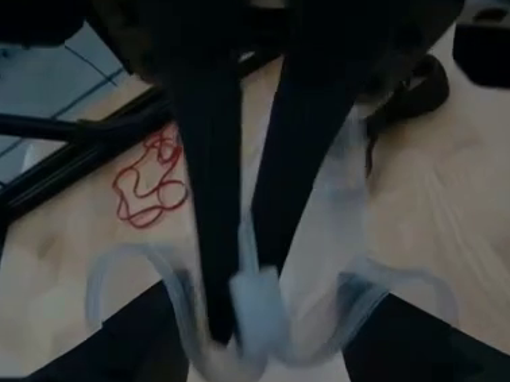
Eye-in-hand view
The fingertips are 19.9 cm off the tabletop.
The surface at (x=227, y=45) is 24.7 cm above the tabletop.
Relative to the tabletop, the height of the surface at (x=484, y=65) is 18.8 cm.
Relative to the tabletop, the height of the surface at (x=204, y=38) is 25.0 cm.
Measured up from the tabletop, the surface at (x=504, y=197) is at 0.0 cm.
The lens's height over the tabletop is 28.9 cm.
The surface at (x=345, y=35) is 23.8 cm above the tabletop.
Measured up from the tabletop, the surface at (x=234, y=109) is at 23.8 cm.
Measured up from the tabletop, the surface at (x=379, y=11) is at 23.9 cm.
